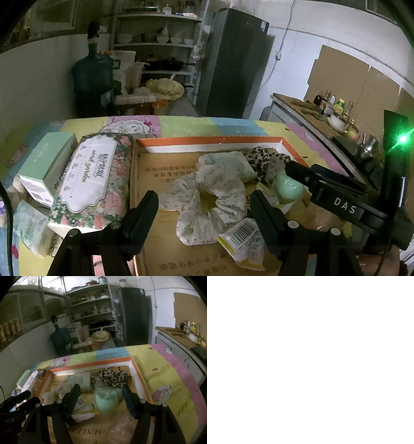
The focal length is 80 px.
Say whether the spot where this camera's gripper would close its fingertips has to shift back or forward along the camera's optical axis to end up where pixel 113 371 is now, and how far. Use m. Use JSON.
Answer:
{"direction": "forward", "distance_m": 0.071}

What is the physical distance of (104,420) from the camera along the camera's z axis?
12.8cm

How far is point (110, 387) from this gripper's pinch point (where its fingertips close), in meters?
0.041

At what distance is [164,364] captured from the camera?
20.8cm

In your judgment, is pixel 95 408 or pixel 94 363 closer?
pixel 95 408

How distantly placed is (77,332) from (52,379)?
110.8 centimetres

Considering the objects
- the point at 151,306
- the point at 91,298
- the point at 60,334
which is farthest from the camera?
the point at 91,298

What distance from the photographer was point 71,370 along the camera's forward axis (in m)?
0.253

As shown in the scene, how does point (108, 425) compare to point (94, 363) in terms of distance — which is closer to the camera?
point (108, 425)

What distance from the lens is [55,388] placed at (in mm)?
190

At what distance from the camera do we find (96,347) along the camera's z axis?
37.18 inches

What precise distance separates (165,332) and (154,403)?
87.3 centimetres

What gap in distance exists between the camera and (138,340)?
5.825ft

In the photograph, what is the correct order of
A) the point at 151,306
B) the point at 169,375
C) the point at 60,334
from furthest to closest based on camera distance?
the point at 151,306 > the point at 60,334 > the point at 169,375

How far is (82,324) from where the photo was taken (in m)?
1.776

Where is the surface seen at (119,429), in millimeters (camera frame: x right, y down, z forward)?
(31, 117, 105)

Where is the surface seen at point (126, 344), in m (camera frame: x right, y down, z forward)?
(0.614, -0.497, 1.877)

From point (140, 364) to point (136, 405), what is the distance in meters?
0.198

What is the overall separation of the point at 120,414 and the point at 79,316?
1965mm

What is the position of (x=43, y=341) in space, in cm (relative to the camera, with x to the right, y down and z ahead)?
(-68.3, -27.2, 72.1)

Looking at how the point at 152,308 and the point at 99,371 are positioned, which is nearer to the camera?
the point at 99,371

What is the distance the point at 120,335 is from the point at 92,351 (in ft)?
4.703

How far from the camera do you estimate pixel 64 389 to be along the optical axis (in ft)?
0.568

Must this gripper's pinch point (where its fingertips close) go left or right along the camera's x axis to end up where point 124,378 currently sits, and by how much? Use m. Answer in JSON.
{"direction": "right", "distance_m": 0.052}

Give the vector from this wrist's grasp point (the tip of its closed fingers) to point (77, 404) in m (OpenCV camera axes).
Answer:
(-0.048, 0.041, 0.006)

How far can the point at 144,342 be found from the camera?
183.4 centimetres

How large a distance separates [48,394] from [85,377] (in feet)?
0.372
